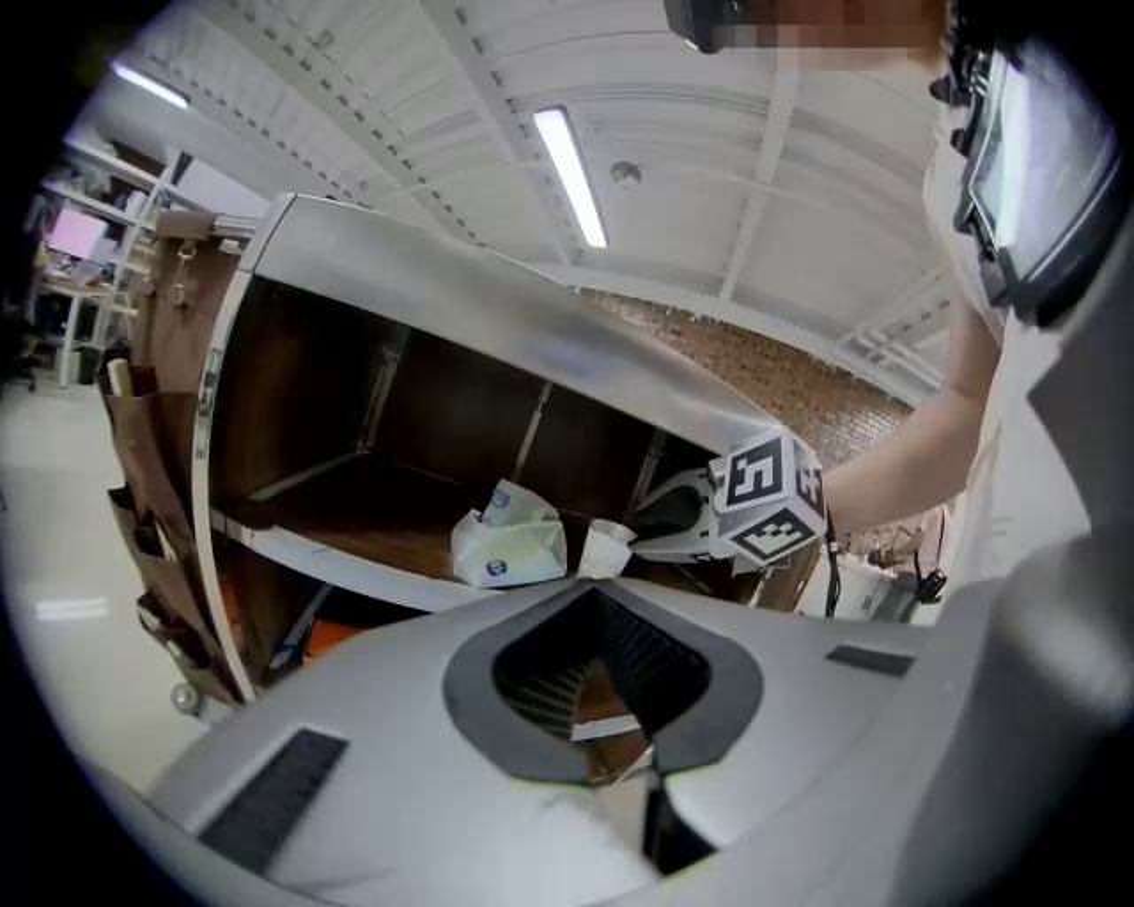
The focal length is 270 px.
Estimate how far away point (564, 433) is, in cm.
64.4
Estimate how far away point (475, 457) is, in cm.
59.3
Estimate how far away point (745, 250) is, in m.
1.625
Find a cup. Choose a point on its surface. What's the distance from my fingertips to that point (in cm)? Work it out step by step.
Where the fingertips would meet: pixel (597, 572), depth ≈ 11.0 cm
Cup: pixel (603, 551), depth ≈ 33.8 cm
Forward = object depth - fingertip depth = 33.8 - 11.0 = 22.8 cm
Right of the fingertips ≈ 2.4 cm
Down from the fingertips ≈ 8.1 cm
Total distance = sqrt(forward^2 + right^2 + down^2) = sqrt(22.8^2 + 2.4^2 + 8.1^2) = 24.3 cm
